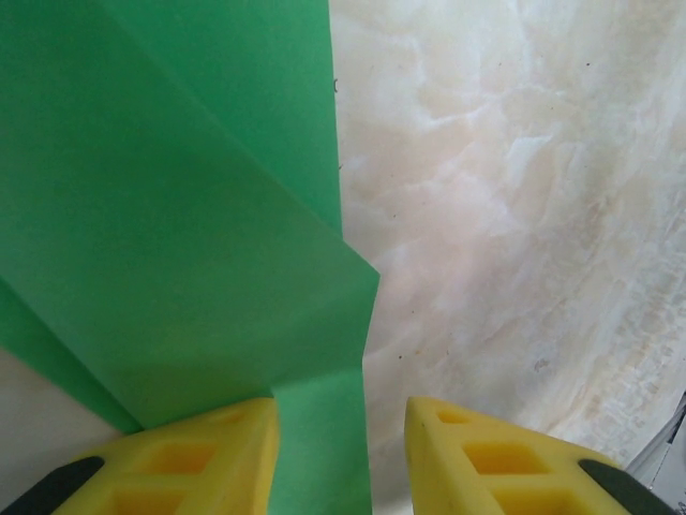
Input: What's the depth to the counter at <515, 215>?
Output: About 12.7 centimetres.
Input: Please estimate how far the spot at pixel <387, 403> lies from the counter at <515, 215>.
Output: About 6.8 centimetres.
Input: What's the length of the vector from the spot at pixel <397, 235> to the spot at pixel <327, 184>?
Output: About 2.6 centimetres.
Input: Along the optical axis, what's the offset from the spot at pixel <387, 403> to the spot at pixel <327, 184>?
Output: About -4.1 centimetres.
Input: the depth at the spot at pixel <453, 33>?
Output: About 8.7 centimetres.
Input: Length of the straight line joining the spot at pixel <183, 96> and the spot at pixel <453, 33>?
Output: About 6.0 centimetres.
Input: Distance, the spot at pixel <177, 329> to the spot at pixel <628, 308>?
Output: About 25.6 centimetres.
